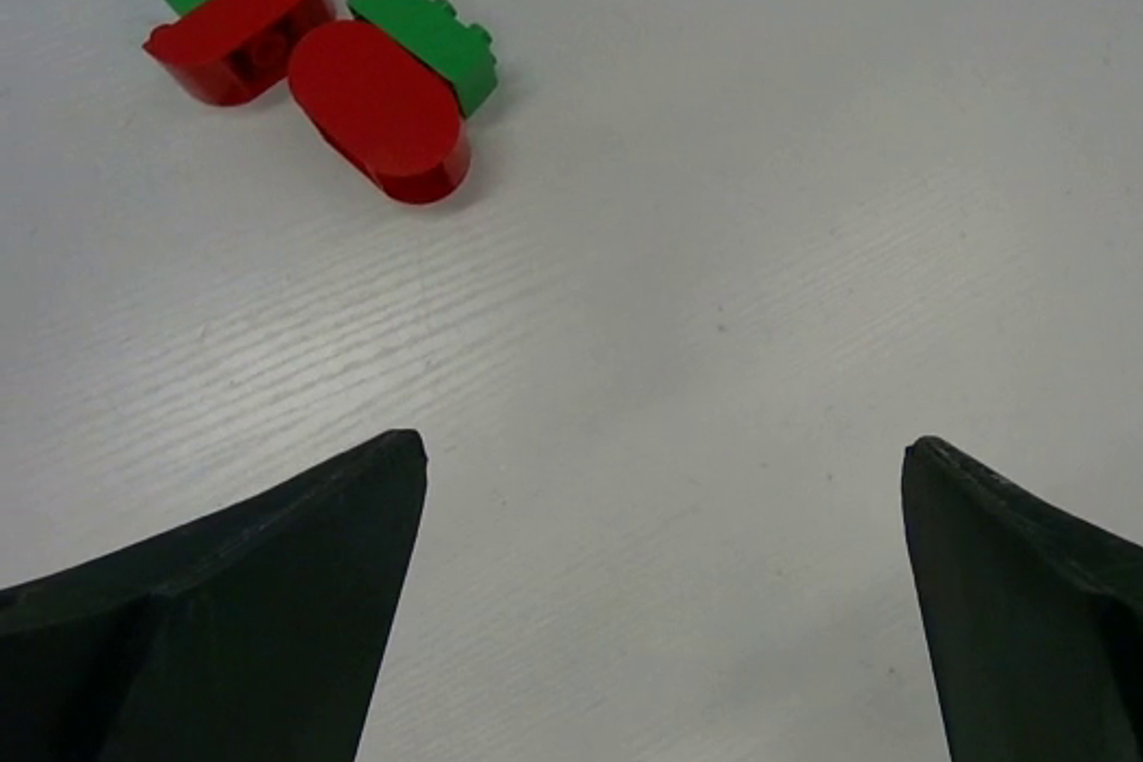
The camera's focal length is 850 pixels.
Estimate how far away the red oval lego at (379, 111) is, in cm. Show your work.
True size ≈ 4.1 cm
Endpoints: (342, 154), (422, 65)
Size in the image = sqrt((422 - 342)^2 + (154 - 65)^2) = 120 px
Depth = focal length * true size / size in the image = 850 * 4.1 / 120 = 29.0 cm
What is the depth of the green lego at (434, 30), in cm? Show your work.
True size ≈ 2.2 cm
Endpoints: (412, 54), (454, 9)
Size in the image = sqrt((454 - 412)^2 + (54 - 9)^2) = 62 px
Depth = focal length * true size / size in the image = 850 * 2.2 / 62 = 30.2 cm
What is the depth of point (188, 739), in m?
0.080
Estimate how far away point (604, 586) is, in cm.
29.9
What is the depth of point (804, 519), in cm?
31.2
